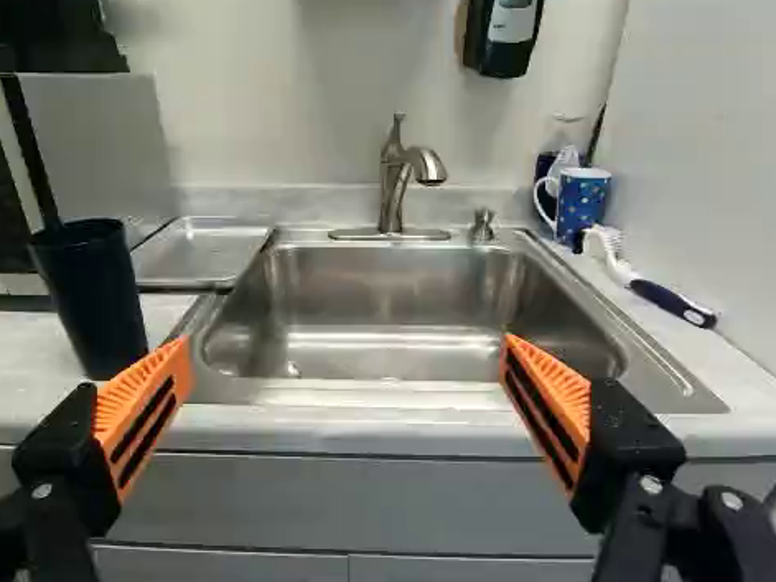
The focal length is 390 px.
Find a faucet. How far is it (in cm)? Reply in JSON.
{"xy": [406, 155], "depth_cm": 67.5}
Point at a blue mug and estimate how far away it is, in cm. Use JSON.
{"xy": [582, 192], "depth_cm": 74.9}
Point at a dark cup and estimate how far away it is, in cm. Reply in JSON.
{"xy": [81, 258], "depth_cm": 38.7}
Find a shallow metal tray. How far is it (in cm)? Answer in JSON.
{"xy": [201, 254], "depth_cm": 77.0}
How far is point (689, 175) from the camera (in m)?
0.585
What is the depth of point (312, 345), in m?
0.835
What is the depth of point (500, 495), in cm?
44.0
